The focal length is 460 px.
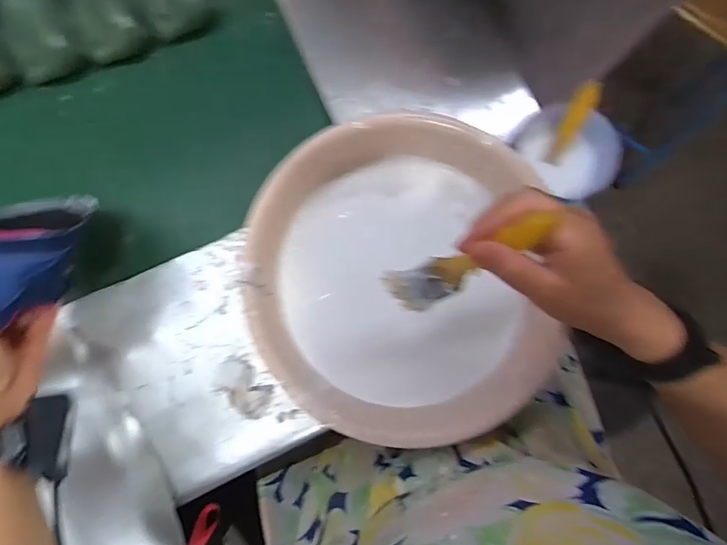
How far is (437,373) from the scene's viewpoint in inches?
19.84

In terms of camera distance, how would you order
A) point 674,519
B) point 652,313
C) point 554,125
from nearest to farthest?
point 674,519, point 652,313, point 554,125

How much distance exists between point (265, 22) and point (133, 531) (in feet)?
2.033

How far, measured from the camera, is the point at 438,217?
500 mm

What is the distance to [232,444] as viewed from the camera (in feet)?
1.709

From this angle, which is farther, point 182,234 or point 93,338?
point 182,234

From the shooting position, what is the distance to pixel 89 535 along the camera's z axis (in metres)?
0.488

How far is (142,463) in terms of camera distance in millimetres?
512

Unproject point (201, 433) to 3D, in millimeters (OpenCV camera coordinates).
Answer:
(-182, 182, 521)

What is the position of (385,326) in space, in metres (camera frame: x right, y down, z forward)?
(0.025, 0.061, 0.529)

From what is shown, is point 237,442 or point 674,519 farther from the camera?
point 237,442

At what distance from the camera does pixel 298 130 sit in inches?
21.65

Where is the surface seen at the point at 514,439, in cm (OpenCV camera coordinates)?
(16.9, 18.7, 51.7)

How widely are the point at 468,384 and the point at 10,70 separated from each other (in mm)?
668

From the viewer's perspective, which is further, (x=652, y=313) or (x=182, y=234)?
(x=182, y=234)

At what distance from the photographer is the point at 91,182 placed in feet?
1.889

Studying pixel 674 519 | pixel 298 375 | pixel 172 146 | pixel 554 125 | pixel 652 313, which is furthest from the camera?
pixel 172 146

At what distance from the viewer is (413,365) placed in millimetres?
518

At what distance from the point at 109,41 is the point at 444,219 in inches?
18.88

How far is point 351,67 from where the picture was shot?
0.628 m

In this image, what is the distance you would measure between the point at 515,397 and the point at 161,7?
60.8 cm

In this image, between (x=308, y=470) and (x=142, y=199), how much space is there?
1.299 ft

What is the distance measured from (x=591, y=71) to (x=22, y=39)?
844 millimetres
